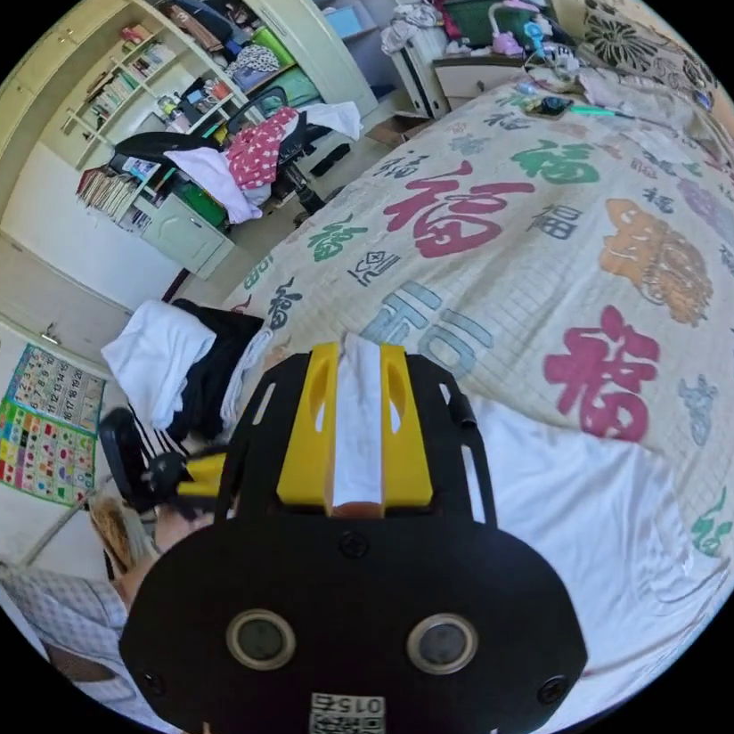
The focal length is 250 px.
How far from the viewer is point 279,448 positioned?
0.072 meters

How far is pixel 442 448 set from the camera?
0.239 feet

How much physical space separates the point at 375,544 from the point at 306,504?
22 millimetres

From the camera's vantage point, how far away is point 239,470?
0.067m

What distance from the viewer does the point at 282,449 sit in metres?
0.071

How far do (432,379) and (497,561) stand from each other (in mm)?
68

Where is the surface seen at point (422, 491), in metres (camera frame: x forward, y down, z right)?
(0.062, 0.033, 0.015)

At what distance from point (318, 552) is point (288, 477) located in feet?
0.080

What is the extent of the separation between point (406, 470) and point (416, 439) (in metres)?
0.012

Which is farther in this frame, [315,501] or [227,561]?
[315,501]

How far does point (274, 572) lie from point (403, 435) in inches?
2.05

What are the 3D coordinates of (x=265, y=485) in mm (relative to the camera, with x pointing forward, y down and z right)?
(62, 33, -28)

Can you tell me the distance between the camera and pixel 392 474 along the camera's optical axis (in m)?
0.066

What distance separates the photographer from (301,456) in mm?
70

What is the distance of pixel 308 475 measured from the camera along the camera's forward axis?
65 millimetres

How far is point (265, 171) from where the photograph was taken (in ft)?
1.738

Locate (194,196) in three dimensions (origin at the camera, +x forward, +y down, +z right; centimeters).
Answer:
(120.5, -113.6, -116.4)

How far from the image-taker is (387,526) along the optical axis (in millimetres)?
50
